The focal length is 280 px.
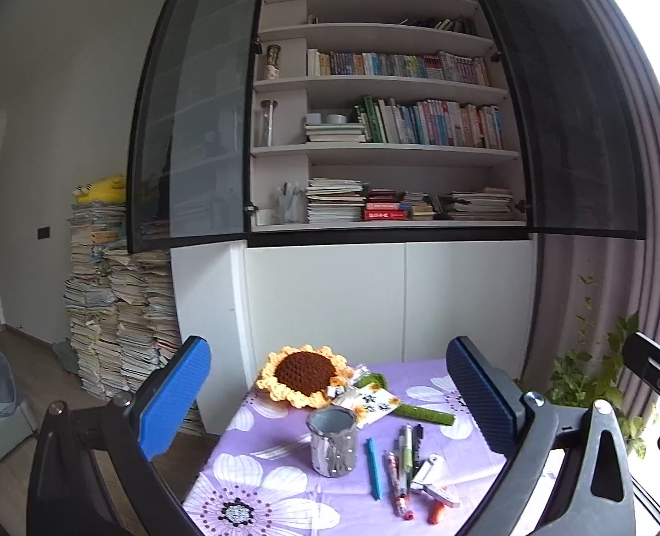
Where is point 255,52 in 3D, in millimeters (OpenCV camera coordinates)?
(-285, -808, 804)

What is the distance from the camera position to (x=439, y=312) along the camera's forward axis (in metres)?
0.890

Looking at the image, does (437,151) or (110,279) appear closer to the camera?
(437,151)

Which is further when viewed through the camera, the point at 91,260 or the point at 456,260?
the point at 91,260

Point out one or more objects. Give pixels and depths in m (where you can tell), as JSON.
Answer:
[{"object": "grey pen cup", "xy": [332, 441], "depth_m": 0.322}, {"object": "green stick", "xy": [423, 414], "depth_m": 0.455}, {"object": "card", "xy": [375, 403], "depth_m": 0.488}, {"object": "blue pen", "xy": [373, 466], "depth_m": 0.347}, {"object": "purple flowered cloth", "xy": [276, 504]}, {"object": "crocheted sunflower", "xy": [304, 375], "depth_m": 0.543}]

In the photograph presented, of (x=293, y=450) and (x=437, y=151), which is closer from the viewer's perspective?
(x=293, y=450)

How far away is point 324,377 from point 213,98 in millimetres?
752

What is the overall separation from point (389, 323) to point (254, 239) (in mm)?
519

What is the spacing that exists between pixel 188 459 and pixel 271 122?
52.47 inches

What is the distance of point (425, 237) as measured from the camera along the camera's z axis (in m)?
0.880

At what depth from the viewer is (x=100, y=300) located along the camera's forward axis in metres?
0.969

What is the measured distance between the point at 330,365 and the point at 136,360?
996mm

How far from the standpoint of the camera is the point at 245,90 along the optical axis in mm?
815

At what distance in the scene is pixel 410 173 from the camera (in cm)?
113.6

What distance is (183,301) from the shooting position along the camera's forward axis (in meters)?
0.855

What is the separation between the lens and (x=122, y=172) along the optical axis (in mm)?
1265

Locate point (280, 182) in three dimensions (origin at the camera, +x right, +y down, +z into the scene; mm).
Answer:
(-172, -296, 935)

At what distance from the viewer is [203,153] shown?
0.608 m
